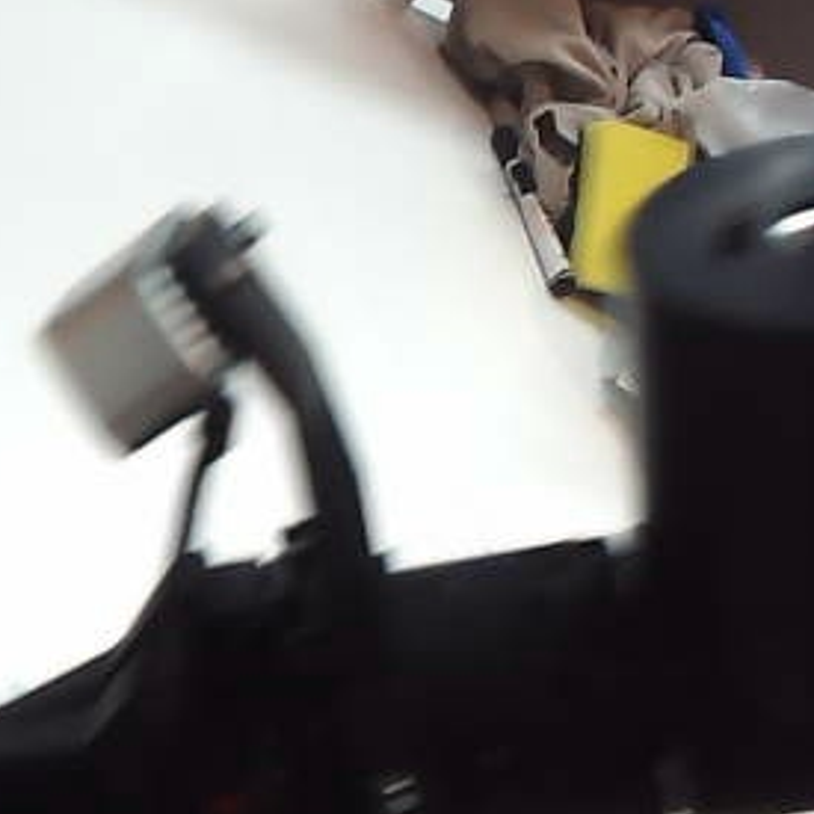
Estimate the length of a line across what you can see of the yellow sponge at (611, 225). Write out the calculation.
Physical span: about 10.6 cm
Endpoints: (593, 287), (642, 128)
Span in the image = sqrt((642 - 593)^2 + (287 - 128)^2) = 166 px
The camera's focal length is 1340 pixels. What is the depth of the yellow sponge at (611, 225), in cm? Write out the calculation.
Distance from the camera = focal length * physical span / span in the image = 1340 * 10.6 / 166 = 85.6 cm
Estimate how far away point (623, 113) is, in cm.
90.8
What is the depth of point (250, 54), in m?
0.75
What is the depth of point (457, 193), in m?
0.85
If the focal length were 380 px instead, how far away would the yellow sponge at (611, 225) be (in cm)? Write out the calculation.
Distance from the camera = focal length * physical span / span in the image = 380 * 10.6 / 166 = 24.3 cm
